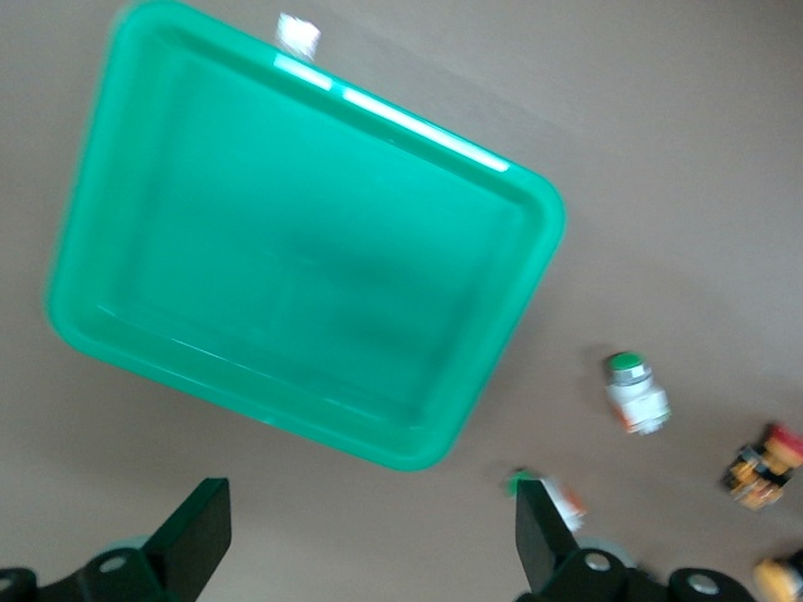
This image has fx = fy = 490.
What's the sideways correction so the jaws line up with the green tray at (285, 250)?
Around 87mm left.
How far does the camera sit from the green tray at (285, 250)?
About 391mm from the camera.
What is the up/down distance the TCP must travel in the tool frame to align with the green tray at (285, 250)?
It's 87mm up.
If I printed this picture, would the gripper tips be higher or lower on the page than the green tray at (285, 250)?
The gripper tips are lower in the picture.
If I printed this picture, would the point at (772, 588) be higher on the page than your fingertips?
No.
